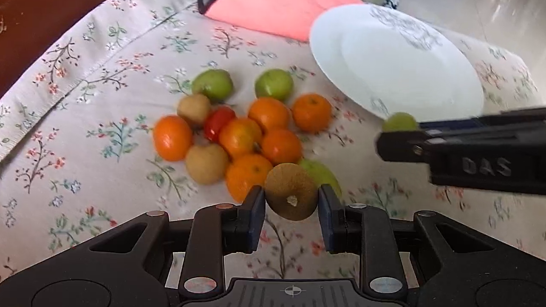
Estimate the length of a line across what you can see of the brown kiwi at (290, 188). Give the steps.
True size: about 2.5 cm
Endpoints: (287, 219), (294, 164)
Size in the image = sqrt((294 - 287)^2 + (219 - 164)^2) = 55 px
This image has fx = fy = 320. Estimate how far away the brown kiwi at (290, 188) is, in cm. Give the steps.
Distance from the camera = focal length * true size / size in the image = 320 * 2.5 / 55 = 14.5 cm
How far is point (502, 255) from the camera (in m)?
0.062
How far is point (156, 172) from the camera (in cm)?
21.1
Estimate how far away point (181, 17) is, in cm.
36.2
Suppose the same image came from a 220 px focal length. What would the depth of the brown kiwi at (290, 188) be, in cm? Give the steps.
Distance from the camera = focal length * true size / size in the image = 220 * 2.5 / 55 = 10.0 cm
